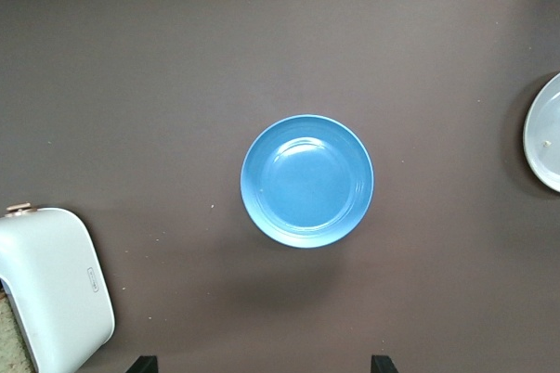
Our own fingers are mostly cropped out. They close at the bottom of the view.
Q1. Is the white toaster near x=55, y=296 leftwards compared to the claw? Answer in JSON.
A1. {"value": true}

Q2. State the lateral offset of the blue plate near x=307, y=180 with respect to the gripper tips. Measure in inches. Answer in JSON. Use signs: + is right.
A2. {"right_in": 1.5}

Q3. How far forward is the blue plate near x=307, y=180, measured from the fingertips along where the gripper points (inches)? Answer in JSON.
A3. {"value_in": 15.8}

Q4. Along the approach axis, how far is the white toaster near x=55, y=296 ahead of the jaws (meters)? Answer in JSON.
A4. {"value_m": 0.278}

